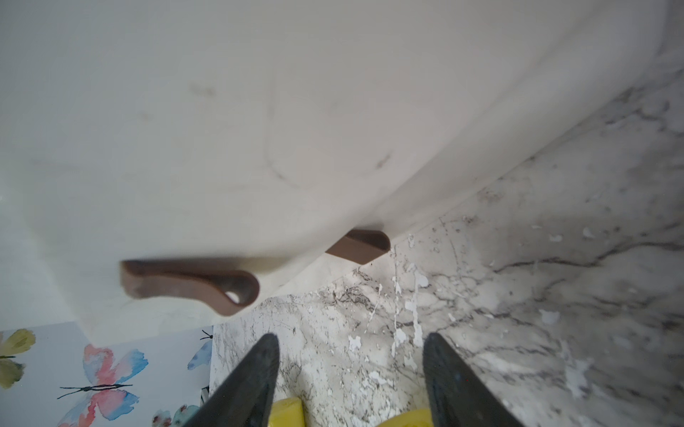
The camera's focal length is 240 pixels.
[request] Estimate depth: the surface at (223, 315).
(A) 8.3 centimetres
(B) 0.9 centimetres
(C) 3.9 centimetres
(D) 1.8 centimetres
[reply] (A)
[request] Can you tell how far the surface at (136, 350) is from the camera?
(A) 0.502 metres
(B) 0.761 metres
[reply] (A)
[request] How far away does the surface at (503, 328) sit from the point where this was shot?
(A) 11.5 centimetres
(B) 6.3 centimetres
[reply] (A)
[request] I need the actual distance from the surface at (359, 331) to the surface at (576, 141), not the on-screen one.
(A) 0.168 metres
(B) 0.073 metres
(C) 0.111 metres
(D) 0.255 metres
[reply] (A)
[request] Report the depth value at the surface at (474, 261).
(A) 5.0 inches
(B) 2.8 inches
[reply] (A)
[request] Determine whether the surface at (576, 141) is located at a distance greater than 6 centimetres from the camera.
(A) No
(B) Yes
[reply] (B)
